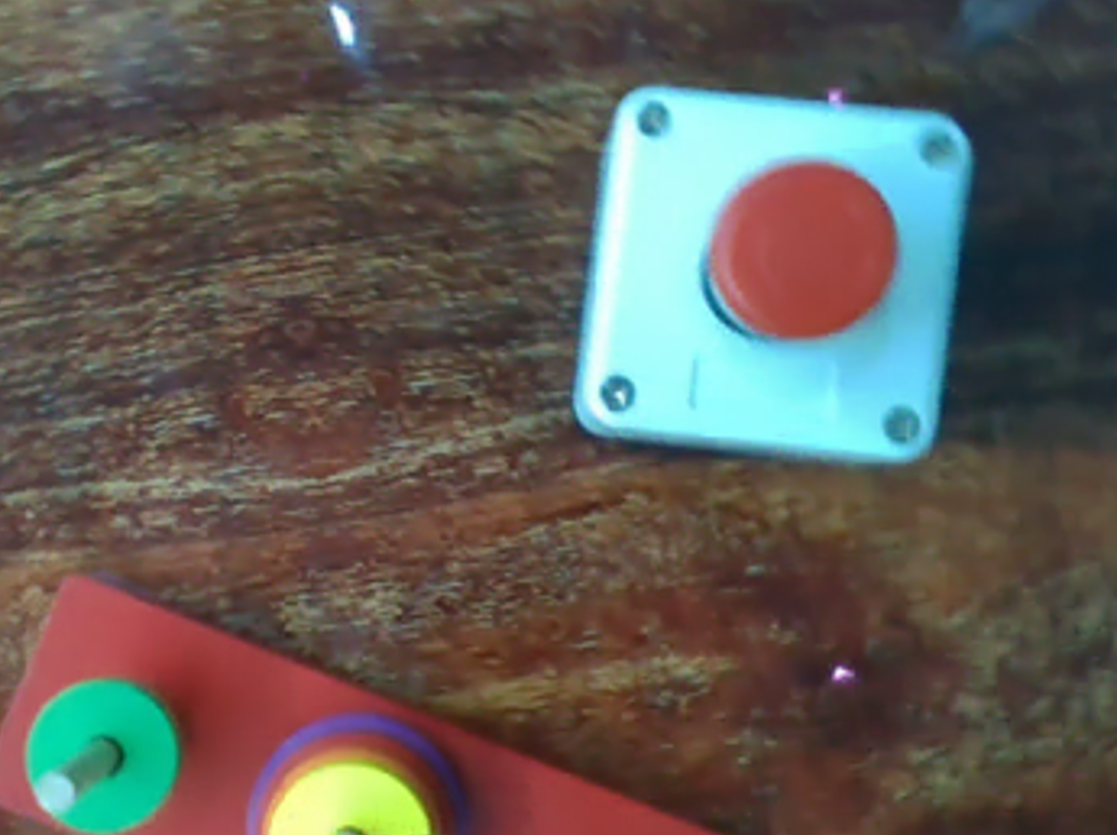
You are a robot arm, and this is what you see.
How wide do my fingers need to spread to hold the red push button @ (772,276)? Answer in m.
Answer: I'd put it at 0.034m.
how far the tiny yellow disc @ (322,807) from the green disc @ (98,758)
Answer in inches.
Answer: It's about 2.0in.
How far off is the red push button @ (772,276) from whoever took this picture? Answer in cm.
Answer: I'd estimate 26.7cm.
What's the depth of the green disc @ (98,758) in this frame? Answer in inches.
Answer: I'd say 12.3in.
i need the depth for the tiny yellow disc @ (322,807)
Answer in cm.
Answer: I'd estimate 32.2cm.
